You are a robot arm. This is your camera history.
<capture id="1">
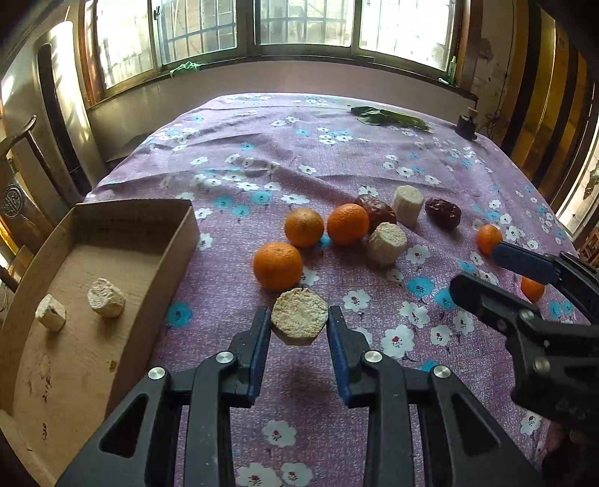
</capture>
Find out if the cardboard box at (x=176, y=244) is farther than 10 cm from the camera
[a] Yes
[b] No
a
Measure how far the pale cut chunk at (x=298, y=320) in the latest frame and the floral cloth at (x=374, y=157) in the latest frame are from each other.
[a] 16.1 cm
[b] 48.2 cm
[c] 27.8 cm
c
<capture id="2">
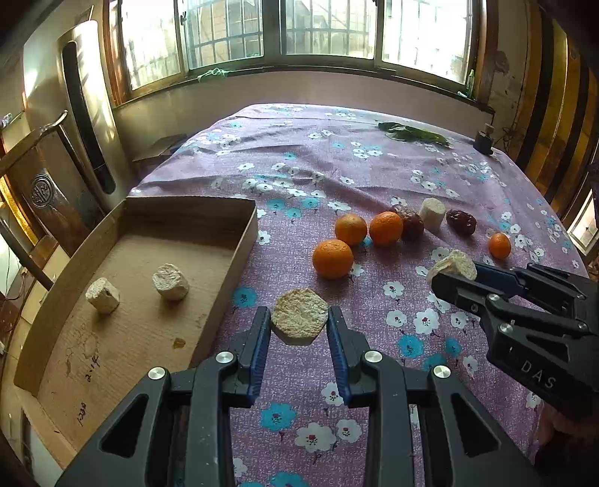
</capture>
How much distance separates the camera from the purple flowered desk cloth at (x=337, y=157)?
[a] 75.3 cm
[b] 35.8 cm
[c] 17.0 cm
b
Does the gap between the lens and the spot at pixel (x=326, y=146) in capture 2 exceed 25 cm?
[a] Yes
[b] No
a
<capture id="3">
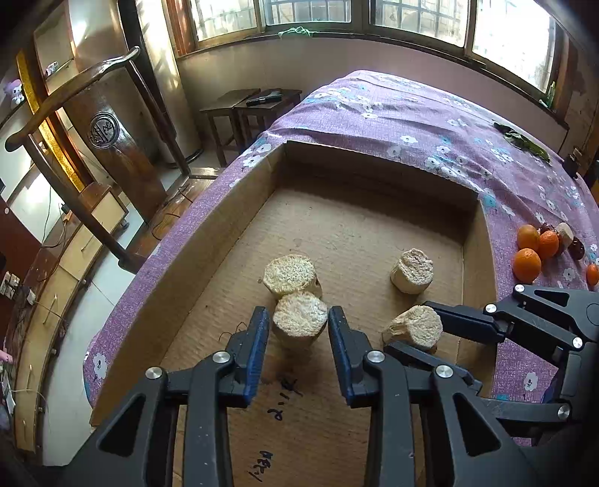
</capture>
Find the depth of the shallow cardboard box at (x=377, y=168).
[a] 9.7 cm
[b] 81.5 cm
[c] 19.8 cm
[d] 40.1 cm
c
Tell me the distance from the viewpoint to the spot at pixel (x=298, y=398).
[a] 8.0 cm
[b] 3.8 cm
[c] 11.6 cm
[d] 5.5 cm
c
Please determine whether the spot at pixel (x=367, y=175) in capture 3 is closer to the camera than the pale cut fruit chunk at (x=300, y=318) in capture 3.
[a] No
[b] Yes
a
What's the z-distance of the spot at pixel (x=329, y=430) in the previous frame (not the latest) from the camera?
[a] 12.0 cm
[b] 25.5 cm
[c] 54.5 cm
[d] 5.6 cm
a
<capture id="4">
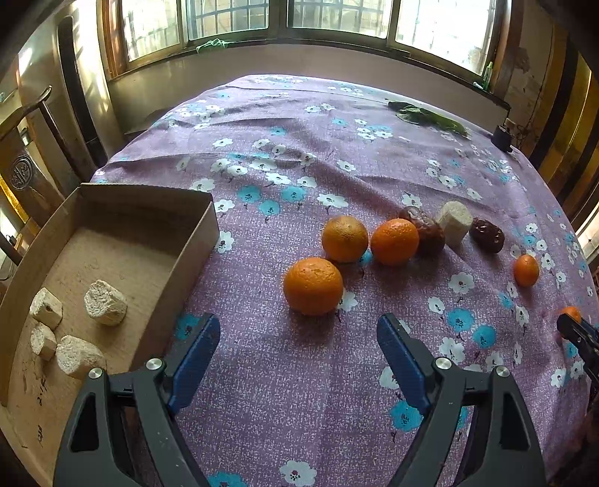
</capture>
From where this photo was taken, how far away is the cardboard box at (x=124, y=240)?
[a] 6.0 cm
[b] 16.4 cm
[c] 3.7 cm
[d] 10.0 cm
b
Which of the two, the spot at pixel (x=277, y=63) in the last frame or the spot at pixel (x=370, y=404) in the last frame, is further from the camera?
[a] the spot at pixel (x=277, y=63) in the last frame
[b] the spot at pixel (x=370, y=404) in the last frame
a
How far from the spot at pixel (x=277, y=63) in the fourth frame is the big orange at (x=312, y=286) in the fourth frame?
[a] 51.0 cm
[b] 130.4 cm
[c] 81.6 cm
b
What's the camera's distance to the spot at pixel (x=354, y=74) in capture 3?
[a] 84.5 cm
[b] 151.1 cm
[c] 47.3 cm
c
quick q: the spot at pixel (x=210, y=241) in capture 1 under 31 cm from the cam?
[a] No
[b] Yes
b
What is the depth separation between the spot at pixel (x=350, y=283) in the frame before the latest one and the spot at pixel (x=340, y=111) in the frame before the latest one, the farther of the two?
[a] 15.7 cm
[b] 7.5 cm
a
